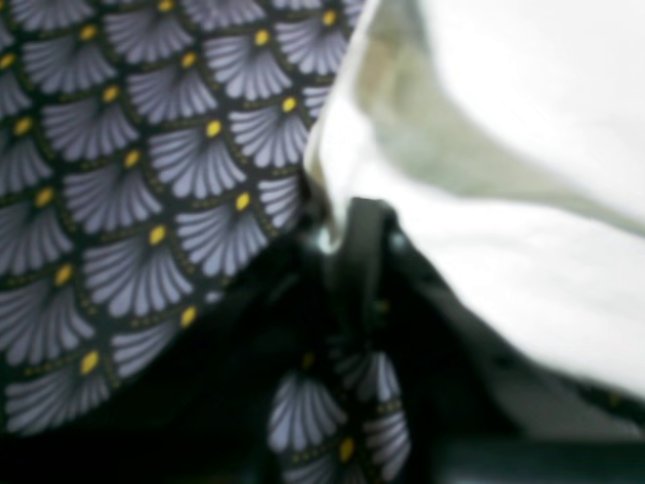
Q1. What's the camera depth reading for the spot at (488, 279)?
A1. 115 mm

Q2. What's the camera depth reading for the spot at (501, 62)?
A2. 135 mm

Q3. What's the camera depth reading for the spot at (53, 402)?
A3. 103 mm

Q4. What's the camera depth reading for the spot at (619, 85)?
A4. 133 mm

